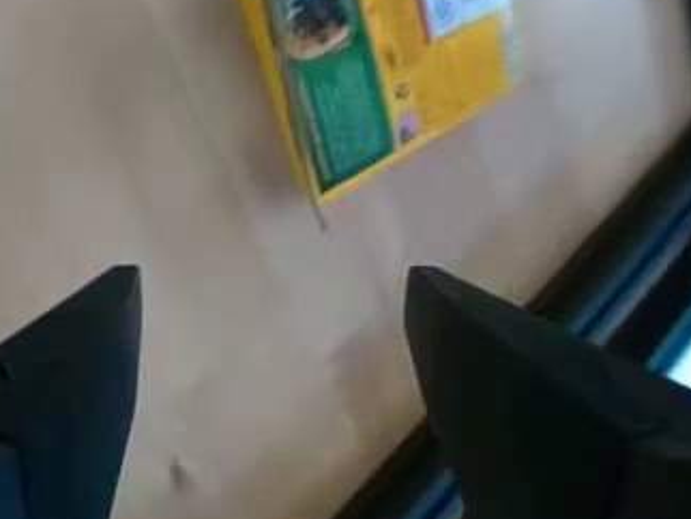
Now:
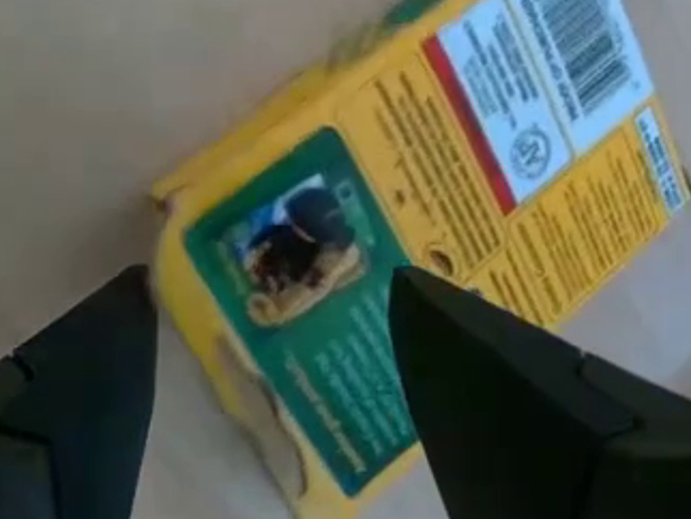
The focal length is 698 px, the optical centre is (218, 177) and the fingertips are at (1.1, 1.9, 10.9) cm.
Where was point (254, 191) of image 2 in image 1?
out of view
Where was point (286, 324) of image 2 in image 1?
[302, 61]
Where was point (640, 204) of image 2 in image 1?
[498, 69]
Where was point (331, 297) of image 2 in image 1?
[328, 54]
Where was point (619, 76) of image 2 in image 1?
out of view
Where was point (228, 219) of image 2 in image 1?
out of view
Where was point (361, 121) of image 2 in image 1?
out of view
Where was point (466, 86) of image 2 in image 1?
out of view
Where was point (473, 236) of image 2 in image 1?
[408, 49]
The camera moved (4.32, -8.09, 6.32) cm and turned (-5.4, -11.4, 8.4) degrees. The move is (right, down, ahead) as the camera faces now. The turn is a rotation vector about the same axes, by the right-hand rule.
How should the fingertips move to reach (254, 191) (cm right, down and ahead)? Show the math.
Same point in image 1: out of view, so can't triangulate
Estimated depth ≈ 11.3 cm
Right of the camera = (x - centre x) * depth / focal length = (254 - 218) * 11.3 / 698 = 0.6 cm
Down from the camera = (y - centre y) * depth / focal length = (191 - 177) * 11.3 / 698 = 0.2 cm
Offset = (right, down, depth) - fingertips = (0.6, 0.2, 11.3) - (1.1, 1.9, 10.9) = (-0.5, -1.7, 0.4) cm
Between the fingers? maybe
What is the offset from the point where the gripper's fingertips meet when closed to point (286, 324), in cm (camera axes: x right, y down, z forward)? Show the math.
Same point in image 1: (302, 61)
Lens distortion: small
Without the rotation = (302, 61) rotated by (5.4, 11.4, -8.4) degrees = (427, -37)
Parallax in y = -37 - 324 = -361 px
Pixels from centre = -37 - 177 = -214 px
Depth = (focal length * move down - pixels from centre * move ahead) / parallax = (698 * (-8.09) - (-214) * 6.32) / (-361) = (-5646.82 - (-1352.48)) / (-361) = -4294.34 / (-361) = 11.9 cm
Right of the camera = (x - centre x) * depth / focal length = (286 - 218) * 11.9 / 698 = 1.2 cm
Down from the camera = (y - centre y) * depth / focal length = (324 - 177) * 11.9 / 698 = 2.5 cm
Offset = (right, down, depth) - fingertips = (1.2, 2.5, 11.9) - (1.1, 1.9, 10.9) = (0.1, 0.6, 1.0) cm
Between the fingers? maybe
